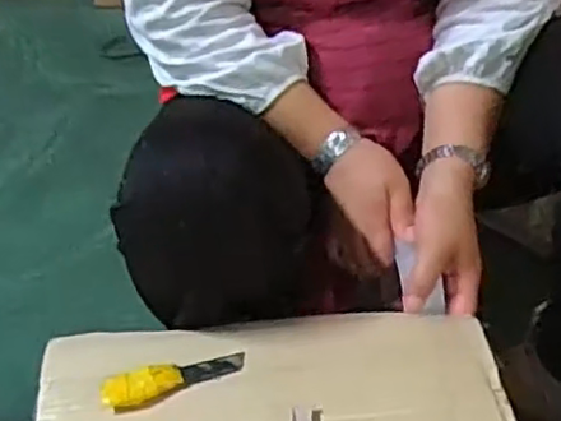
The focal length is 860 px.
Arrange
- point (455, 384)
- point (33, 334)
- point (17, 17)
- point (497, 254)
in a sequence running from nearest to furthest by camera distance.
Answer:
point (455, 384) → point (497, 254) → point (33, 334) → point (17, 17)

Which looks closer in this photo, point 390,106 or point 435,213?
point 435,213

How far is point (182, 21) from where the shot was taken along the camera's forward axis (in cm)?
77.1

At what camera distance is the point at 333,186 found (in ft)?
2.518

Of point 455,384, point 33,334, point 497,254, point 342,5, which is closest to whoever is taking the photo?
point 455,384

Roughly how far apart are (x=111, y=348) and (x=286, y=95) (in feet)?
0.914

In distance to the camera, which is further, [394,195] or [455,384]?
[394,195]

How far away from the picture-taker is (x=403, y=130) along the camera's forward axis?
83.4cm

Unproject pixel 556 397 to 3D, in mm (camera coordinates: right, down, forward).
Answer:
(294, 199, 911)

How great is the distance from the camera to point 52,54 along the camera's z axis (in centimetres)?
190.8

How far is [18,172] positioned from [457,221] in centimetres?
83.8

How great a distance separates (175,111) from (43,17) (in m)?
1.413

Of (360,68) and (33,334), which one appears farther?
(33,334)

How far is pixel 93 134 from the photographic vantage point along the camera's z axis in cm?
144.6

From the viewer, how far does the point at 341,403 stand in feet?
2.032

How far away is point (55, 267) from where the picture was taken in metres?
1.305

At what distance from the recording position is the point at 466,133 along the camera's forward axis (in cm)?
77.2

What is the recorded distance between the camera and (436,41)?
32.07 inches

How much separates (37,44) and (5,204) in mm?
739

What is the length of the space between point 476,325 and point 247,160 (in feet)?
0.817

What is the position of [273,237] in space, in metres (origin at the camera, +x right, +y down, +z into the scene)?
(-0.006, 0.025, 0.781)

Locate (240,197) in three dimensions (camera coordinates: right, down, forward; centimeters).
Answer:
(-3.6, -1.2, 76.5)

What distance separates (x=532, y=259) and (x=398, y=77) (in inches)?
9.70
